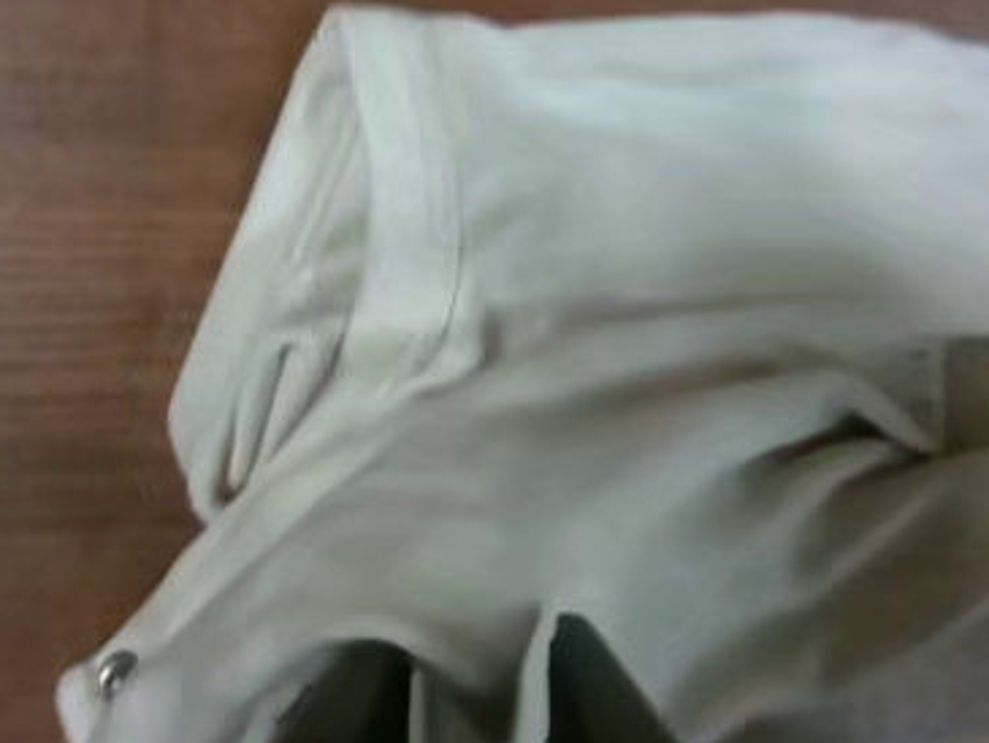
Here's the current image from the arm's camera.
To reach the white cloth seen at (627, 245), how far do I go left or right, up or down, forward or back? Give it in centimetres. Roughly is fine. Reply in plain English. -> It's 3 cm right, 1 cm up and 9 cm forward.
